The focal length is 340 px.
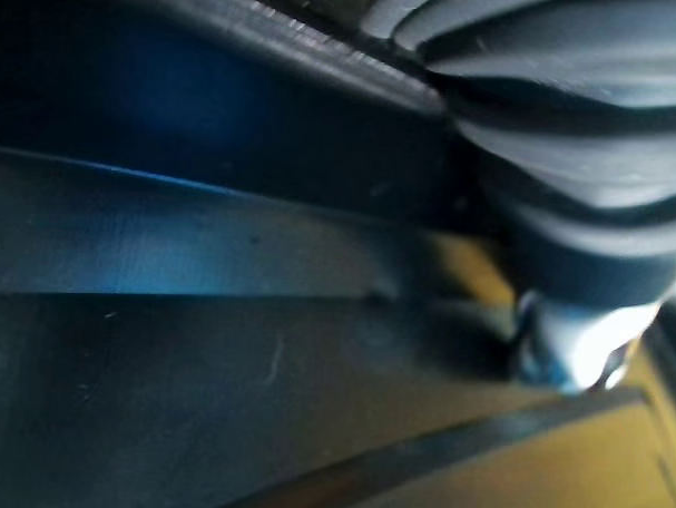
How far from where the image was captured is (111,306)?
0.096 meters

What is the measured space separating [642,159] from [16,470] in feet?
0.473

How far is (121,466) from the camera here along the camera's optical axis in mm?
86

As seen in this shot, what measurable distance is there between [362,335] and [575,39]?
4.52 inches

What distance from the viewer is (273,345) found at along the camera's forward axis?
115mm

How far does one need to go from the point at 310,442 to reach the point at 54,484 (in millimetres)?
66

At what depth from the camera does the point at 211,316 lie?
108mm

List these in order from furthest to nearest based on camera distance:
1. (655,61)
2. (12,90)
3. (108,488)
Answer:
(12,90) → (108,488) → (655,61)

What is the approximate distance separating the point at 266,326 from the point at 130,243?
0.049 metres

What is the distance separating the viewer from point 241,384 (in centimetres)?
10.6

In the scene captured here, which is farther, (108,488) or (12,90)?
(12,90)

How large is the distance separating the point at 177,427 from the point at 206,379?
0.014m

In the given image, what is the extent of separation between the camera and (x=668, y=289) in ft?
0.285

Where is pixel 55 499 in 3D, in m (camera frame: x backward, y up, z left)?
(-0.078, -0.058, 0.067)

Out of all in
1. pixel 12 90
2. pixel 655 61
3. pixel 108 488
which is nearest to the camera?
pixel 655 61

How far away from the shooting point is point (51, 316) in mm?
89

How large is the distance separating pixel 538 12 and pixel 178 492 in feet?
0.422

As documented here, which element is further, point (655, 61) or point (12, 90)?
point (12, 90)

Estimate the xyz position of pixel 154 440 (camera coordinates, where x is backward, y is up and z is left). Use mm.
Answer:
(-91, -51, 50)

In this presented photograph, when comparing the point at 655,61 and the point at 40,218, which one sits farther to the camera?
the point at 40,218

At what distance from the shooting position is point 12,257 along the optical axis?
88 millimetres

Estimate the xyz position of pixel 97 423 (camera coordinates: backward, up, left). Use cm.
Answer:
(-8.7, -4.4, 6.2)

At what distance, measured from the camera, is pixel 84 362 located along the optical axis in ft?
0.295
